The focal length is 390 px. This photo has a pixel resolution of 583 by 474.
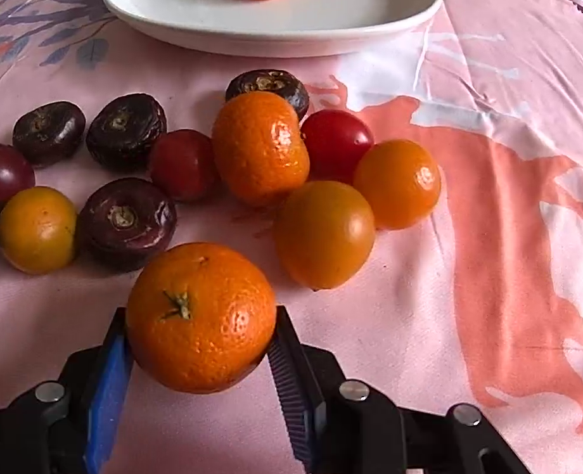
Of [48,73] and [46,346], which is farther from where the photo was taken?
[48,73]

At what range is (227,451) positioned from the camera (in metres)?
0.11

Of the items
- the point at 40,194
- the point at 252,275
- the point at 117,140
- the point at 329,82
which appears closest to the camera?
the point at 252,275

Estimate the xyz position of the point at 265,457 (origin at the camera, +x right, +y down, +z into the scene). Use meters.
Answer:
(-0.005, 0.071, 0.113)

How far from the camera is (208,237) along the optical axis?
15.8 centimetres

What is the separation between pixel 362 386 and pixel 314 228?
58 mm

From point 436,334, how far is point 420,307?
0.01 meters

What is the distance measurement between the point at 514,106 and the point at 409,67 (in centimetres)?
7.4

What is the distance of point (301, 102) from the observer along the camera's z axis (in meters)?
0.18

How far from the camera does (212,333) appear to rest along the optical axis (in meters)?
0.09

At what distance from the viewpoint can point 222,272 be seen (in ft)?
0.34

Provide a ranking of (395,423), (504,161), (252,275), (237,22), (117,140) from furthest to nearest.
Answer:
1. (237,22)
2. (504,161)
3. (117,140)
4. (252,275)
5. (395,423)

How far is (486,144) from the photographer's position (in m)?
0.19

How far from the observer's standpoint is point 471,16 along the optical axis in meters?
0.26

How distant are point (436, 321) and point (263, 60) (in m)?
0.17

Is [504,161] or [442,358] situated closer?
[442,358]

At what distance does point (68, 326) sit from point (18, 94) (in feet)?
0.60

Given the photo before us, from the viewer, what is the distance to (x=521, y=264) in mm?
155

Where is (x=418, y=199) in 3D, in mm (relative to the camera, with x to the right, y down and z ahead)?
(49, -13, 143)

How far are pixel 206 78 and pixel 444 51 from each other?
6.44 inches

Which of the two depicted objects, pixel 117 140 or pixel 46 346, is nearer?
pixel 46 346

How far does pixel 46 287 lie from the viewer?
0.14m

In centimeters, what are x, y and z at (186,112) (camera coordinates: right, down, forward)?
(-5.4, -6.7, 19.5)
